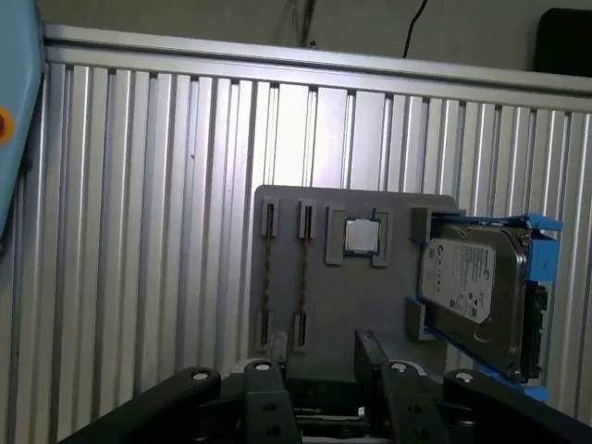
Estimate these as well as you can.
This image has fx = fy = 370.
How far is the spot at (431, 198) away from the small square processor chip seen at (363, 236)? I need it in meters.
distance from the spot at (431, 198) to the small square processor chip seen at (363, 236) is roughly 0.085 meters

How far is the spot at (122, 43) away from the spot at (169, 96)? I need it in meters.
distance from the spot at (122, 43) to the spot at (169, 96) is roughly 0.066 meters

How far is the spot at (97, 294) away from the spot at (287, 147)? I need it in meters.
distance from the spot at (97, 294) to the spot at (287, 147) is roughly 0.240 meters

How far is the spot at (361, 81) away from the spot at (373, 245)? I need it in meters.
distance from the spot at (361, 81) to the spot at (373, 245) is roughly 0.166 meters

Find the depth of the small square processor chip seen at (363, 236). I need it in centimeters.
The small square processor chip seen at (363, 236) appears at a camera distance of 35.8 centimeters.

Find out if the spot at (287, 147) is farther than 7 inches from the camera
yes

